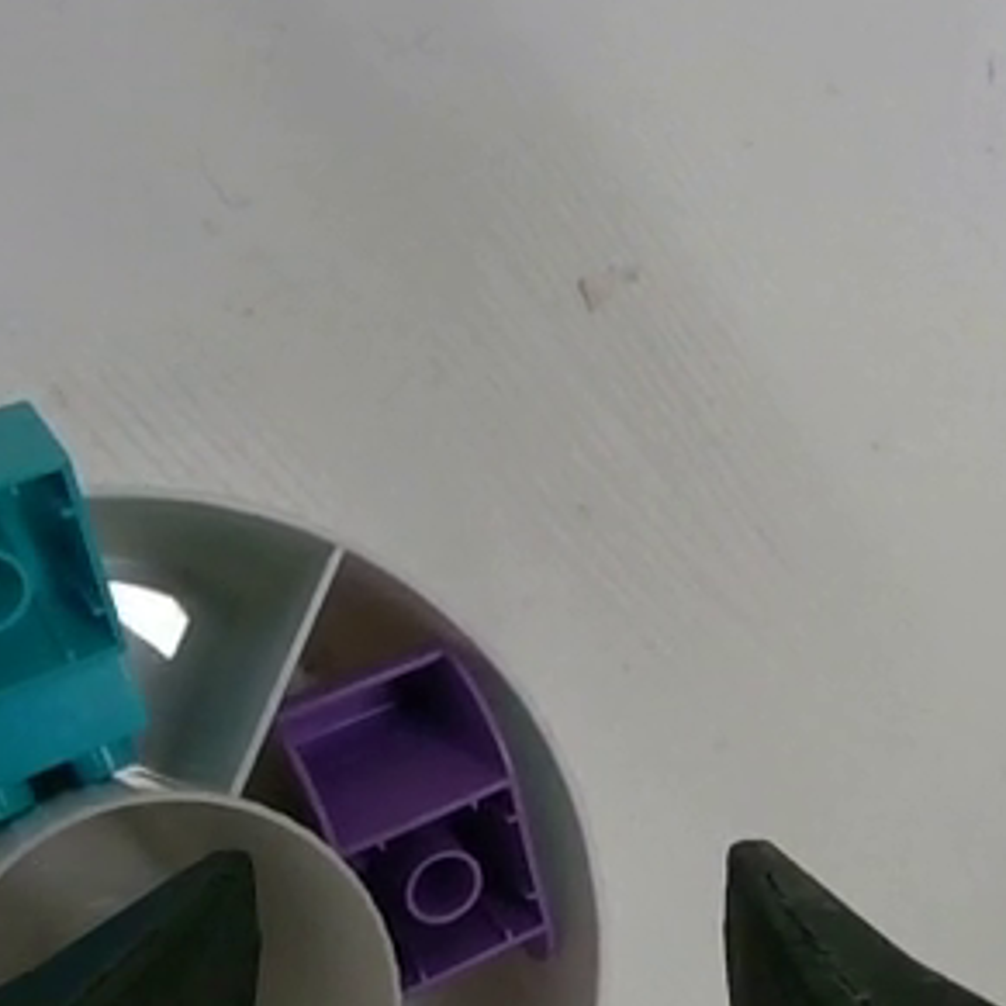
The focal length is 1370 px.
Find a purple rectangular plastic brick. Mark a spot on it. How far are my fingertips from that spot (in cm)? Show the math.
Where the fingertips would meet: pixel (492, 881), depth ~ 14.9 cm
Purple rectangular plastic brick: pixel (399, 755), depth ~ 22.2 cm
Ahead = object depth - fingertip depth = 22.2 - 14.9 = 7.3 cm
Right of the fingertips ~ -1.8 cm
Down from the fingertips ~ -1.1 cm
Total distance = sqrt(ahead**2 + right**2 + down**2) = sqrt(7.3**2 + (-1.8)**2 + (-1.1)**2) = 7.6 cm
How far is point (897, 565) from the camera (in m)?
0.367
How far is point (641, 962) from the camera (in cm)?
33.6
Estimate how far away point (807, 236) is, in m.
0.355
